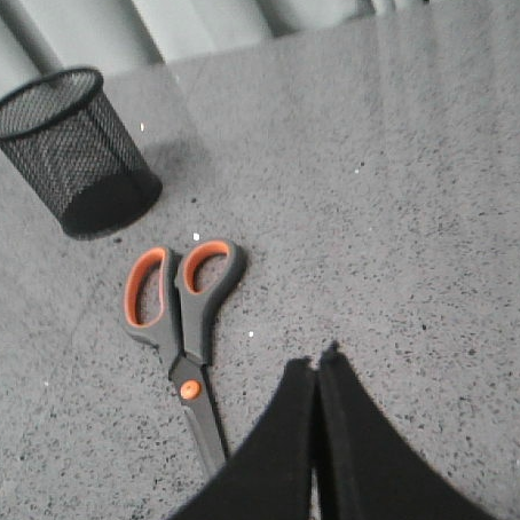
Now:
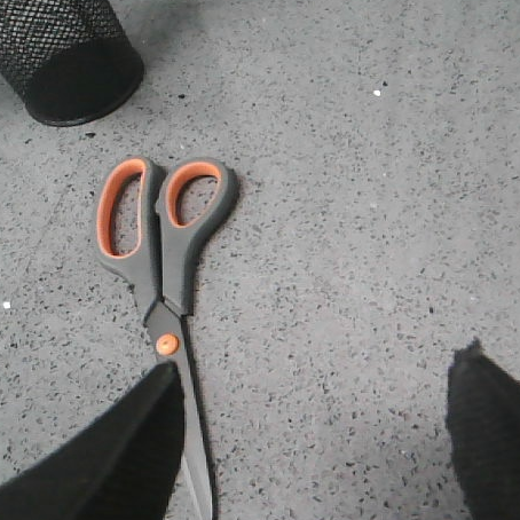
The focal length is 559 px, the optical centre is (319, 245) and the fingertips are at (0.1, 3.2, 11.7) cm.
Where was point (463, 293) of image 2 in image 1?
[450, 309]
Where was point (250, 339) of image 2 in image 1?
[264, 377]
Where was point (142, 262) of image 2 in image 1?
[165, 326]
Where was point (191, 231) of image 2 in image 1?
[206, 295]
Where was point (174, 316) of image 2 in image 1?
[195, 366]
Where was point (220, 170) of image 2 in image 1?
[228, 245]
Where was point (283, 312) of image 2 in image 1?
[292, 349]
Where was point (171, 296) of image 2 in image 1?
[192, 349]
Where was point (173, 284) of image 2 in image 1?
[193, 340]
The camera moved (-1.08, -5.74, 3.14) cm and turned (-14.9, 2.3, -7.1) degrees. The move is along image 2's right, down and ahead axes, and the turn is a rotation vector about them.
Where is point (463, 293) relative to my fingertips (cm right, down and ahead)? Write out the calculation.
Match in image 1: (450, 309)
Lens distortion: small
With the camera's turn undone = (450, 309) rotated by (14.9, -2.3, 7.1) degrees = (427, 178)
Shift in y = 178 - 293 = -115 px
Pixels from centre = 178 - 245 = -67 px
Depth = (focal length * move down - pixels from centre * move ahead) / shift = (559 * (-5.74) - (-67) * 3.14) / (-115) = (-3208.66 - (-210.38)) / (-115) = -2998.28 / (-115) = 26.1 cm
Right of the camera = (x - centre x) * depth / focal length = (463 - 319) * 26.1 / 559 = 6.7 cm
Down from the camera = (y - centre y) * depth / focal length = (293 - 245) * 26.1 / 559 = 2.2 cm
Offset = (right, down, depth) - fingertips = (6.7, 2.2, 26.1) - (0.1, 3.2, 11.7) = (6.6, -1.0, 14.4) cm
Would closing now pinch that exact spot? no
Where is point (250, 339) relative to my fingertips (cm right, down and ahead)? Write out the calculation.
Match in image 1: (264, 377)
Lens distortion: small
With the camera's turn undone = (264, 377) rotated by (14.9, -2.3, 7.1) degrees = (236, 221)
Shift in y = 221 - 339 = -118 px
Pixels from centre = 221 - 245 = -24 px
Depth = (focal length * move down - pixels from centre * move ahead) / shift = (559 * (-5.74) - (-24) * 3.14) / (-118) = (-3208.66 - (-75.36)) / (-118) = -3133.3 / (-118) = 26.6 cm
Right of the camera = (x - centre x) * depth / focal length = (250 - 319) * 26.6 / 559 = -3.3 cm
Down from the camera = (y - centre y) * depth / focal length = (339 - 245) * 26.6 / 559 = 4.5 cm
Offset = (right, down, depth) - fingertips = (-3.3, 4.5, 26.6) - (0.1, 3.2, 11.7) = (-3.4, 1.3, 14.9) cm
Would closing now pinch that exact spot? no
